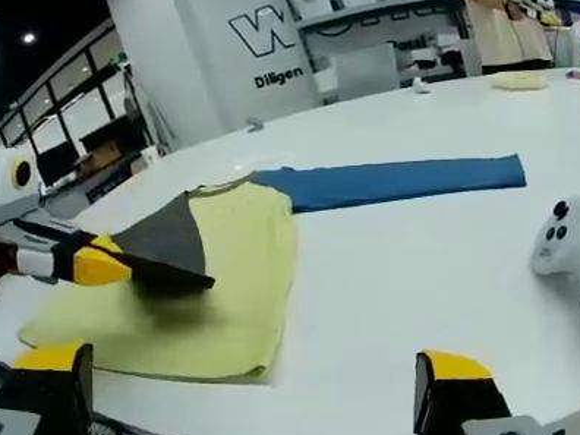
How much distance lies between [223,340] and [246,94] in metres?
2.90

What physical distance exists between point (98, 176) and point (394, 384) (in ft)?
8.41

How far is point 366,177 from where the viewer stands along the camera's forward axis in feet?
1.38

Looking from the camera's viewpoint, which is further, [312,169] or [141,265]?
[312,169]

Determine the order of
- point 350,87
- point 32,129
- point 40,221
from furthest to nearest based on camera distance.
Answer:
point 32,129 > point 350,87 > point 40,221

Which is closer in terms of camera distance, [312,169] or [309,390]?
[309,390]

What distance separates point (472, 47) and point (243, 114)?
2.16 meters

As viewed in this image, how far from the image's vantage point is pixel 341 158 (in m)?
0.53

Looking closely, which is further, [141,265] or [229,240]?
[229,240]

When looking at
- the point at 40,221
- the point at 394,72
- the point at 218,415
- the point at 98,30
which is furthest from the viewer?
the point at 98,30

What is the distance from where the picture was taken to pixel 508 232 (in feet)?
0.75

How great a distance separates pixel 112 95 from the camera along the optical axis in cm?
337.1

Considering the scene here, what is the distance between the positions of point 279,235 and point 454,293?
19.8 centimetres

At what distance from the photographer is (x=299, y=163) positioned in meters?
0.58

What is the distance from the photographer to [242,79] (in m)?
2.74

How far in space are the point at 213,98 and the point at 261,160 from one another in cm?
229.3

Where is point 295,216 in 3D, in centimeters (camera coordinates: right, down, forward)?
(0.7, -0.2, 38.8)

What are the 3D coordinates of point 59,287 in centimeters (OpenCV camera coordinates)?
(-36.9, 11.9, 39.1)

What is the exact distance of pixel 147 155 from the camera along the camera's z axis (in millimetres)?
1155

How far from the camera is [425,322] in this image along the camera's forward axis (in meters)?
0.19

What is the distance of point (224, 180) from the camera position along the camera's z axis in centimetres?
63.1

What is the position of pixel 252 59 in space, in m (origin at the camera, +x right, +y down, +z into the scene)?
(-0.312, -1.492, 2.636)

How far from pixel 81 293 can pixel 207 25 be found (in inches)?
115.94
